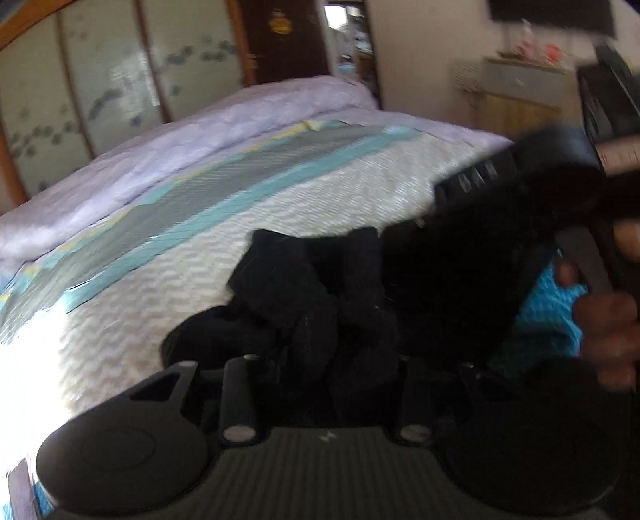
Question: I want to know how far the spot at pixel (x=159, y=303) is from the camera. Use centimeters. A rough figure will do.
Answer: 36cm or so.

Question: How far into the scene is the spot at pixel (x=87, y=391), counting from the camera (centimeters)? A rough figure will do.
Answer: Around 25cm.

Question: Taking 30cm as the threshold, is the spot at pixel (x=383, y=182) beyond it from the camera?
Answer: Yes.

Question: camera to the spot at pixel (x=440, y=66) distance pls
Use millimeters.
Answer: Approximately 1349mm.

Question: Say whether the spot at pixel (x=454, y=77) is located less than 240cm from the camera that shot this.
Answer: Yes.

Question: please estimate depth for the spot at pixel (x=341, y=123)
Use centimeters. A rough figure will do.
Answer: The spot at pixel (x=341, y=123) sits about 86cm away.

